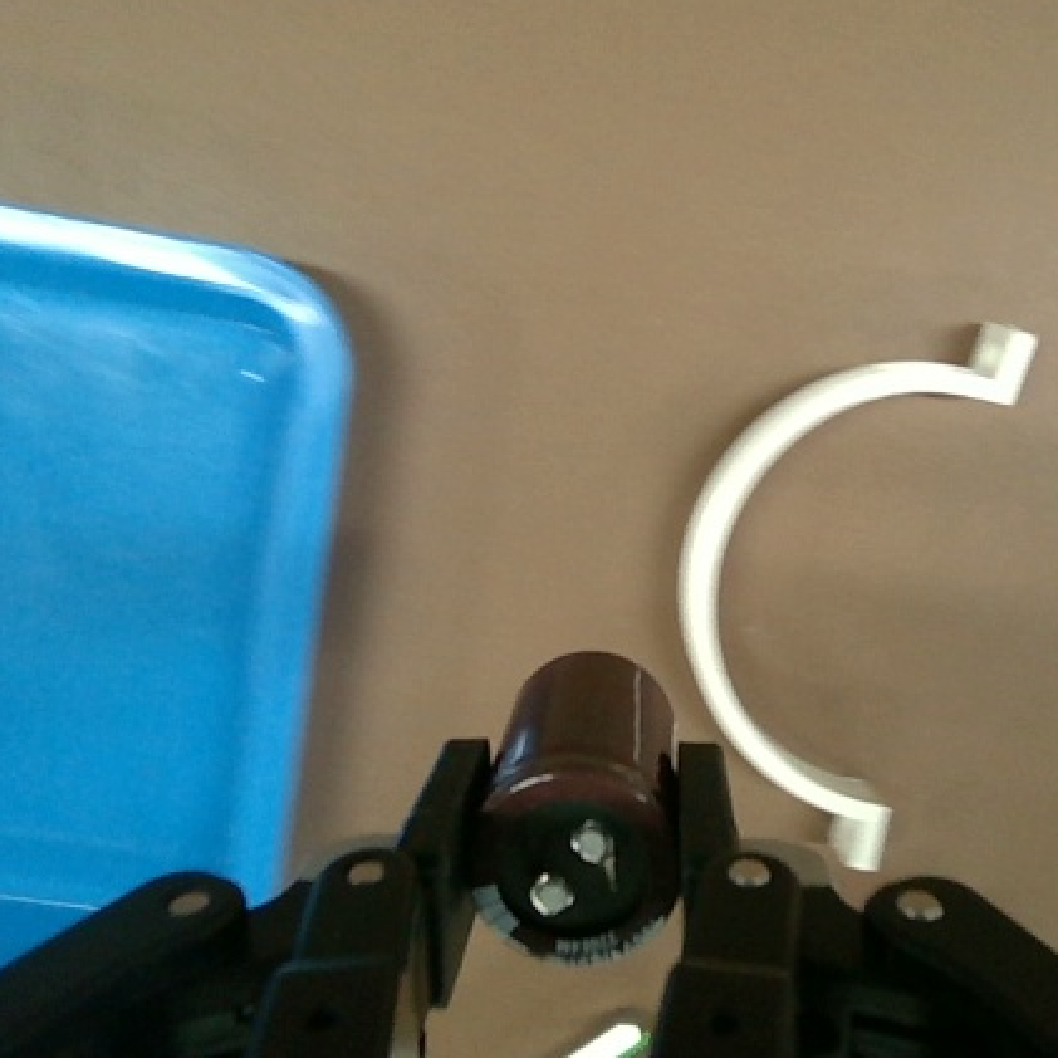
Seen in the photo, is the capacitor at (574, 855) positioned left or right of the white C-shaped clamp?
A) left
B) right
A
Against the white C-shaped clamp as a reference, what is the depth of the capacitor relative to the camera? Choose farther or closer.
A) farther
B) closer
B
Compared with 0.05 meters, is the capacitor wider?
A) Yes
B) No
B
Vertically in the image, from the capacitor to the white C-shaped clamp: up or down?
A) up
B) down
A
